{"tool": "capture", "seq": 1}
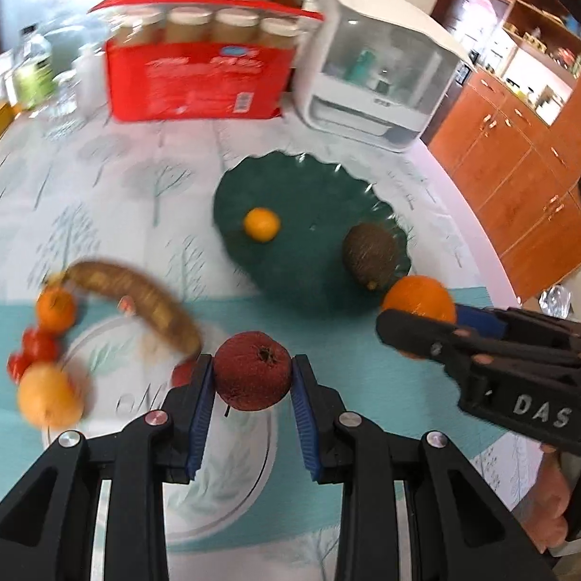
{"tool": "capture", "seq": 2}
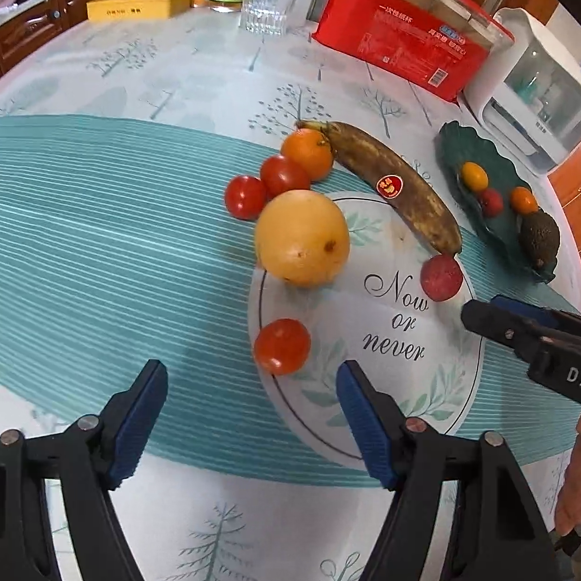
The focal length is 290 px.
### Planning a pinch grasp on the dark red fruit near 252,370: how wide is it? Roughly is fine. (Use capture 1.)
About 30 mm.

